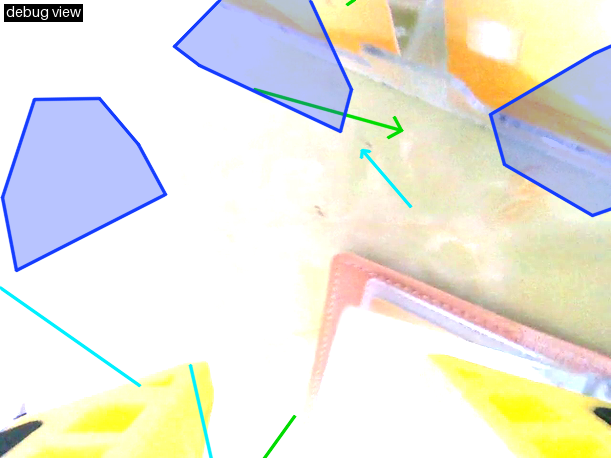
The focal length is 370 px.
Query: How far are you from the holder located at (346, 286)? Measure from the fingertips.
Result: 0.045 m
